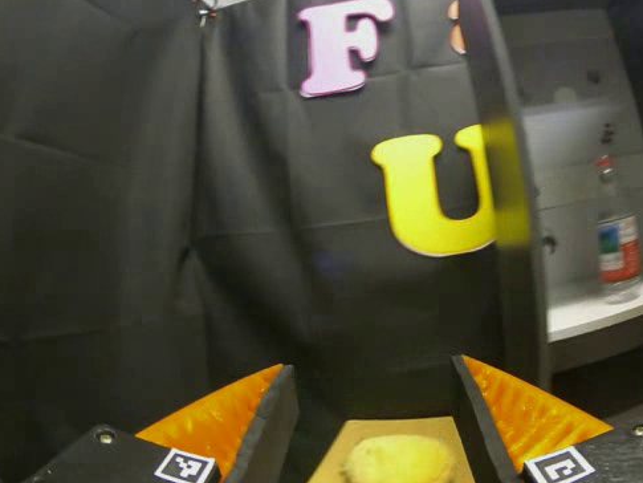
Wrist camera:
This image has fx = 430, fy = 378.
[request] How far does the camera sit from the point at 473,178?
[reply] 37.0 in.
[request] Is it the case that the point at 308,335 is closer to the camera than the point at 576,12? Reply YES or NO.
[reply] NO.
[request] Please estimate how far the point at 386,279 lies from the point at 576,12.
[reply] 32.6 in.
[request] Depth to the point at 255,223, please.
[reply] 43.0 in.
